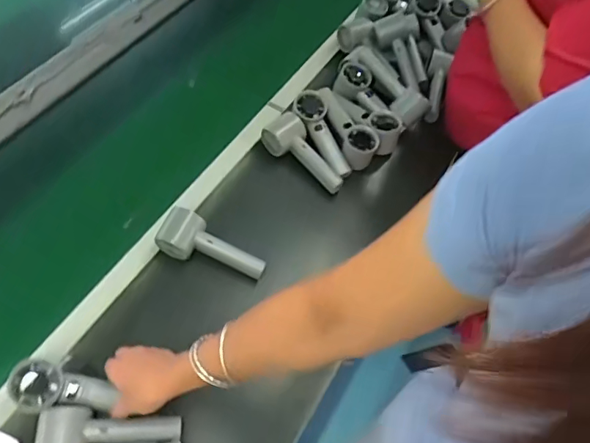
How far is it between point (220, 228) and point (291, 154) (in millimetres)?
176

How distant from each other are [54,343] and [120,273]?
12.2 centimetres

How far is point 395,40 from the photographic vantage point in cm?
93.2

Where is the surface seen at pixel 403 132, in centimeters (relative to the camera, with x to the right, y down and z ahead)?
(20.5, -16.9, 92.7)

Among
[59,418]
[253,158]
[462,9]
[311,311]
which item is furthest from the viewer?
[462,9]

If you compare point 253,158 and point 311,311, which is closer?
point 311,311

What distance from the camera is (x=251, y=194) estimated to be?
31.74 inches

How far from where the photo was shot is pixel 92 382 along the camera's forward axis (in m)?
0.586

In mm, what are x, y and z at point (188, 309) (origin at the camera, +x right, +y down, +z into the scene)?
(-154, 128, 708)

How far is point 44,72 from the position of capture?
866 millimetres

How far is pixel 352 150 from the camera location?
0.804m

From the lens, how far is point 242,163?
788 millimetres

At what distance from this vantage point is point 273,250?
87.1cm

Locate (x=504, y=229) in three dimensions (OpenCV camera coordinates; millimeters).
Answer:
(101, 4, 238)

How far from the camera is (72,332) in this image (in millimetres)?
659

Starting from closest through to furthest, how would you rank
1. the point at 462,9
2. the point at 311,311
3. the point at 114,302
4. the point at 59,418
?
the point at 311,311
the point at 59,418
the point at 114,302
the point at 462,9

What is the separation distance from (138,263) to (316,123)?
365 mm

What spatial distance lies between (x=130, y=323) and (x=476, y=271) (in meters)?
0.555

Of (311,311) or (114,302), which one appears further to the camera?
(114,302)

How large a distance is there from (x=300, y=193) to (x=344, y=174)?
7.9 centimetres

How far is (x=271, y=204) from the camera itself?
81.7cm

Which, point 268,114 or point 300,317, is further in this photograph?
point 268,114

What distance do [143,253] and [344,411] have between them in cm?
73.8
